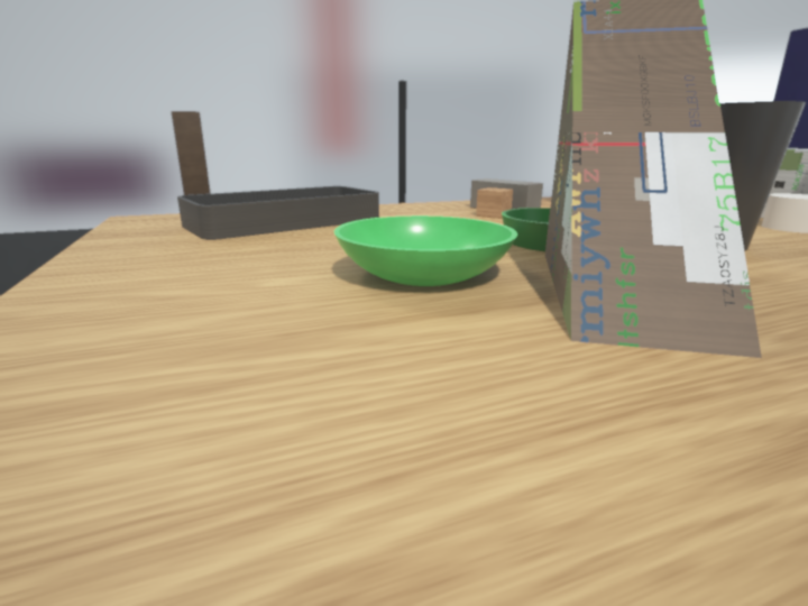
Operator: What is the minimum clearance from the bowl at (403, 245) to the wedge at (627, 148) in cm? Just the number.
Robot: 2.3
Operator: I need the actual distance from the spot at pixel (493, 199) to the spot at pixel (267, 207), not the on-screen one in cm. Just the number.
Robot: 22.9
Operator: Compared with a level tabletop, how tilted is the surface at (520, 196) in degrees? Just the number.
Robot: 90
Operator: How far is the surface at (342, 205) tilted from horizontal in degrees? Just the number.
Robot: 90
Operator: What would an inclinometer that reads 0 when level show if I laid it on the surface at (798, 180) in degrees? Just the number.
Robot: 90
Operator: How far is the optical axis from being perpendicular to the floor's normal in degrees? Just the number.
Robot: 20
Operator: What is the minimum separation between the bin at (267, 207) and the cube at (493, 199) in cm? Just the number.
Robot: 10.6
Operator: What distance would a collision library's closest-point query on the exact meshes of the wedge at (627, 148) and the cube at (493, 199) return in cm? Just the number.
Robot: 16.0
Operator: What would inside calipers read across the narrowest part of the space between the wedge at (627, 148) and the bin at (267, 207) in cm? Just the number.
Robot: 19.4
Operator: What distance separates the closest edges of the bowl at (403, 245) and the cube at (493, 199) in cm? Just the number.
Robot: 17.4
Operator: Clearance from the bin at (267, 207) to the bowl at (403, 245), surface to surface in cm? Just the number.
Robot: 12.4
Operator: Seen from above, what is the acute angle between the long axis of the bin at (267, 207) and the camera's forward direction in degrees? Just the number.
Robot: 53
